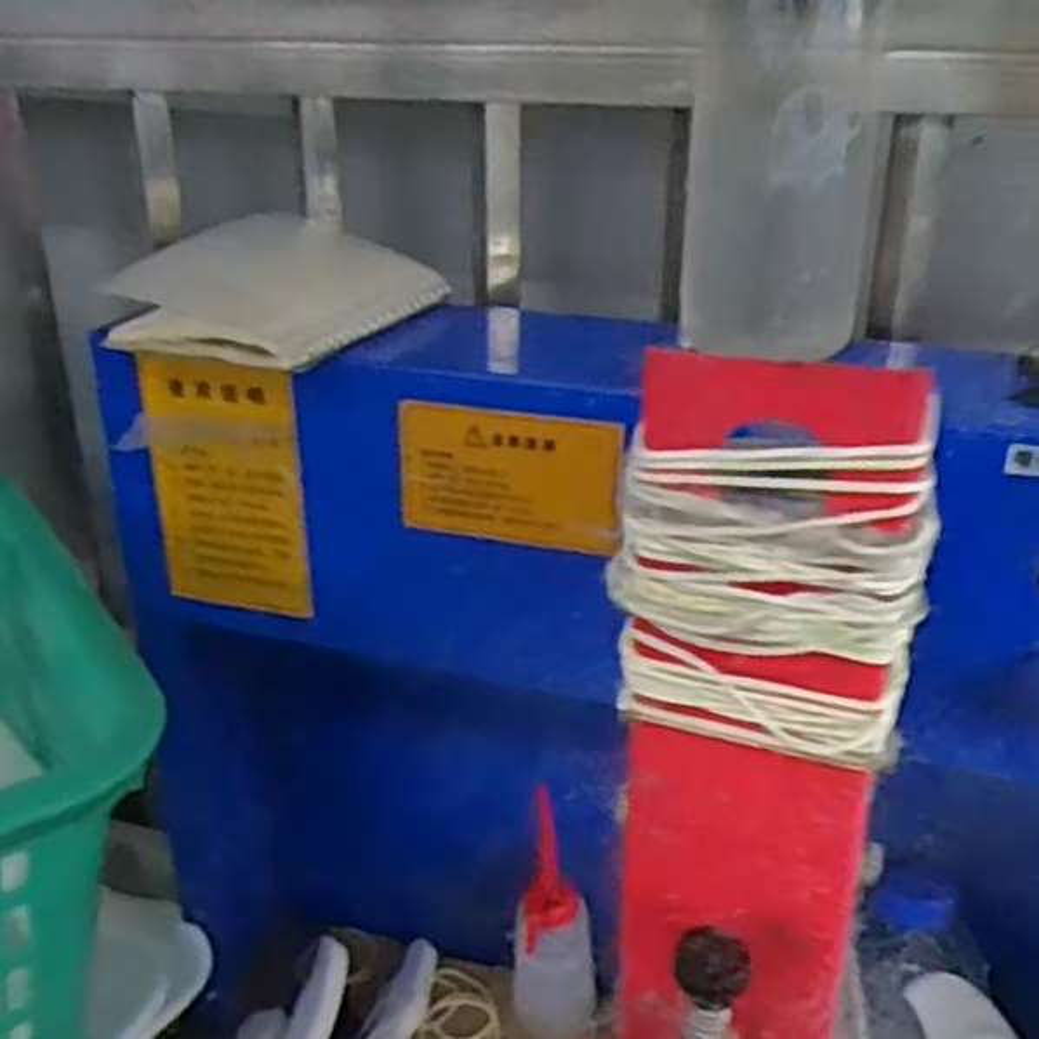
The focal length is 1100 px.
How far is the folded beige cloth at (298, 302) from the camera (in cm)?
52.4
